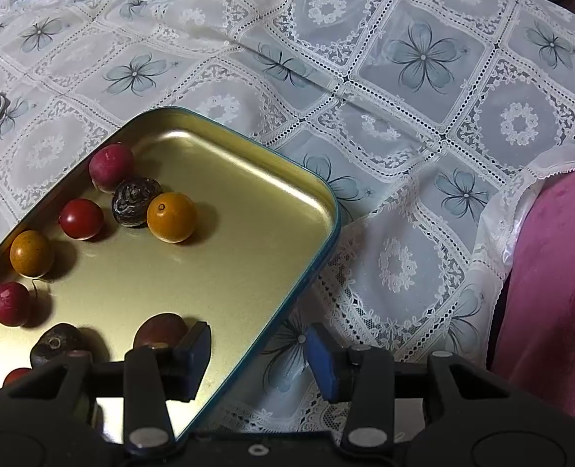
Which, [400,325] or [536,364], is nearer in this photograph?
[536,364]

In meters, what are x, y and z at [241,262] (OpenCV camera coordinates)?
(-0.032, 0.021, 0.261)

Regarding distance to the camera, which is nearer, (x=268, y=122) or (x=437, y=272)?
(x=437, y=272)

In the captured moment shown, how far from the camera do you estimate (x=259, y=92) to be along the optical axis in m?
0.353

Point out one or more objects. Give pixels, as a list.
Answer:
- lace flowered tablecloth (401, 62)

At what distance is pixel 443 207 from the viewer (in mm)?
338

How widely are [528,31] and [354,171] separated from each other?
11.25 inches

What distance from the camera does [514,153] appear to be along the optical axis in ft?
1.117

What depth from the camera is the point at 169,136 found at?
1.043ft

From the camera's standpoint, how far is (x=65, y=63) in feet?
1.264

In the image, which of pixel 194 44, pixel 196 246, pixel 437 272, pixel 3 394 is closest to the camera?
pixel 3 394

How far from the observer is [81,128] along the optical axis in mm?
328

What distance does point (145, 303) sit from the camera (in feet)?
0.813

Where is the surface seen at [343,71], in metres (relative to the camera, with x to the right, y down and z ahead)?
(0.065, -0.181, 0.386)

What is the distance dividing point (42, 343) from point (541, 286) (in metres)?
0.358

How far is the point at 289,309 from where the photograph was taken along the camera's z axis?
0.218 metres

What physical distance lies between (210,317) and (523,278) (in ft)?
0.823

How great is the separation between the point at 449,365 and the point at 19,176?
0.391 meters
